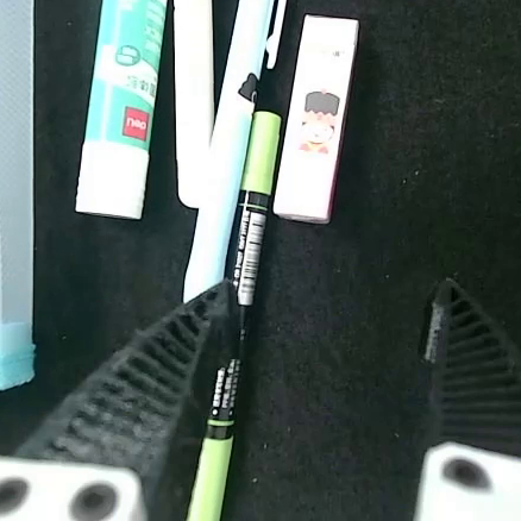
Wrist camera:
### If x increases rightward in the image, is the image x of the light blue pen at pixel (237,130) minus the image x of the pink eraser at pixel (317,115) negative or positive?
Negative.

### Working rightmost-first in the camera view, which should be grasped before the other, the pink eraser at pixel (317,115) or the light blue pen at pixel (237,130)?
The pink eraser.

### If the robot was trying to centre the glue stick at pixel (124,100), did its aim overshoot to the right?
Yes.

